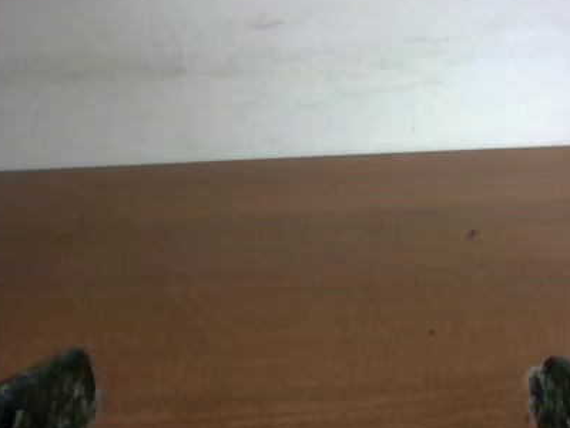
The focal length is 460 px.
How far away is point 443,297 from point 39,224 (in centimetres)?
42.7

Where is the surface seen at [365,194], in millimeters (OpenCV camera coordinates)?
(92, -22, 518)

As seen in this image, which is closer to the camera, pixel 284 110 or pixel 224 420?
pixel 224 420

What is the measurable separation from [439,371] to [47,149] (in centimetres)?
57.6

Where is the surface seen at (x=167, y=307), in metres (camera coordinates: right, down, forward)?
(-0.093, 0.075, 0.380)

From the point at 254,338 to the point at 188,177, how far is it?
0.306m

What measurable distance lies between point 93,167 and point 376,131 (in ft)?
1.263

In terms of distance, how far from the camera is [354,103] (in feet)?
1.930

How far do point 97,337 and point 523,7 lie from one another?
1.838 ft

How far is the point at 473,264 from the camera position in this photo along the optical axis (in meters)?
0.390

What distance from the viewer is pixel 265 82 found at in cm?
58.2

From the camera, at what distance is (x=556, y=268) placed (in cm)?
37.4

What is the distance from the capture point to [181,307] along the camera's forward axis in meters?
0.379

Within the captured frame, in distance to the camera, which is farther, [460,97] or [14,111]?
[14,111]

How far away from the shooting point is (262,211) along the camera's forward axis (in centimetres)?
50.5

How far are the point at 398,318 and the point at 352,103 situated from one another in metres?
0.330

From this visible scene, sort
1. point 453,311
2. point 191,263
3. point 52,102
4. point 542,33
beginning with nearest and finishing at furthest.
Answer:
point 453,311, point 191,263, point 542,33, point 52,102

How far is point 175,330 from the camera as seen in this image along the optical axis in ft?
1.168

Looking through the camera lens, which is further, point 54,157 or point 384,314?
point 54,157

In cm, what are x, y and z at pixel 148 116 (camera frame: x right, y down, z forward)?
(-17.4, -12.6, 61.2)

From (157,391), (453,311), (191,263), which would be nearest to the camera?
(157,391)

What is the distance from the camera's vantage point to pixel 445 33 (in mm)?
539

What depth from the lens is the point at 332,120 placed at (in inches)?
23.65
